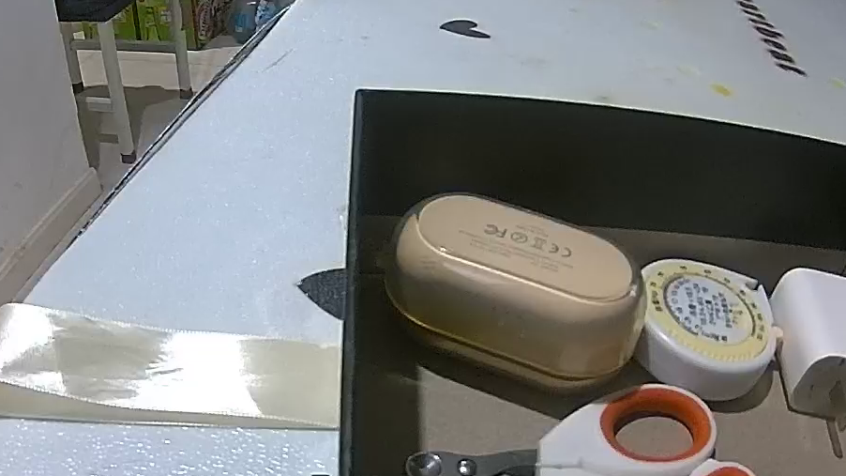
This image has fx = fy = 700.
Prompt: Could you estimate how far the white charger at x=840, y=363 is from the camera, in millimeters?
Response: Maybe 175 millimeters.

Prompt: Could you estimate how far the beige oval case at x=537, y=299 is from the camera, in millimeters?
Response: Maybe 173 millimeters.

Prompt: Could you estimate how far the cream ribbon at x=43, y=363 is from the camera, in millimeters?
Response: Maybe 190 millimeters.

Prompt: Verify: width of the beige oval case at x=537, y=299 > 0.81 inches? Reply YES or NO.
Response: YES

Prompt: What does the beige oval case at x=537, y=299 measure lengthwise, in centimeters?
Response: It comes to about 7.1 centimeters.

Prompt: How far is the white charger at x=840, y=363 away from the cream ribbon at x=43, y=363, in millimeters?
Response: Best guess: 240 millimeters.

